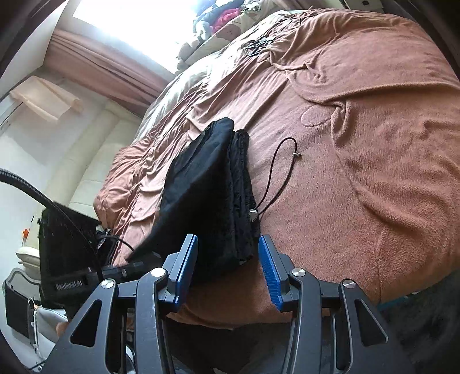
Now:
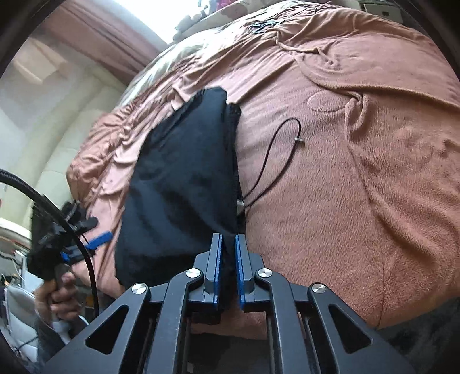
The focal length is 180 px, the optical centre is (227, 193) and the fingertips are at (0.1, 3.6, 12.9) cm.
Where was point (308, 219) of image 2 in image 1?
[308, 215]
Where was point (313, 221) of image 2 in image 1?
[312, 216]
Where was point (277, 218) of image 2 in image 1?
[284, 219]
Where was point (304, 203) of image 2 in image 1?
[304, 204]
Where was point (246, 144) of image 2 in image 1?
[256, 164]
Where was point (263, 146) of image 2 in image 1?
[269, 163]
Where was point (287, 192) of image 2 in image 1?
[290, 197]
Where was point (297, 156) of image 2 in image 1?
[296, 167]
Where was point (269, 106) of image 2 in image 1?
[271, 128]
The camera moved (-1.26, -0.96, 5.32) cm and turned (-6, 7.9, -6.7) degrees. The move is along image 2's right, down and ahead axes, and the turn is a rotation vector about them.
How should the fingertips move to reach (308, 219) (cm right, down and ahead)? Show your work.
Match in image 1: (308, 215)
Lens distortion: small
Without the rotation = (308, 215) rotated by (6, -7.9, 6.7) degrees = (277, 203)
Parallax in x = 277 - 308 = -31 px
Pixels from centre = 277 - 227 = 50 px
Depth = (focal length * move right - pixels from centre * move ahead) / parallax = (180 * (-1.26) - 50 * 5.32) / (-31) = (-226.8 - 266) / (-31) = -492.8 / (-31) = 15.9 cm
Right of the camera ~ 7.8 cm
Down from the camera ~ 2.4 cm
Offset = (right, down, depth) - fingertips = (7.8, 2.4, 15.9) - (0.1, 3.6, 12.9) = (7.7, -1.2, 3.0) cm
If I closed now, would that point be between the fingertips? no
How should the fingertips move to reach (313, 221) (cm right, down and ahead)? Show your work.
Match in image 1: (312, 216)
Lens distortion: small
Without the rotation = (312, 216) rotated by (6, -7.9, 6.7) degrees = (281, 204)
Parallax in x = 281 - 313 = -32 px
Pixels from centre = 281 - 227 = 54 px
Depth = (focal length * move right - pixels from centre * move ahead) / parallax = (180 * (-1.26) - 54 * 5.32) / (-32) = (-226.8 - 287.28) / (-32) = -514.08 / (-32) = 16.1 cm
Right of the camera ~ 8.5 cm
Down from the camera ~ 2.7 cm
Offset = (right, down, depth) - fingertips = (8.5, 2.7, 16.1) - (0.1, 3.6, 12.9) = (8.4, -0.9, 3.2) cm
If I closed now, would that point be between the fingertips? no
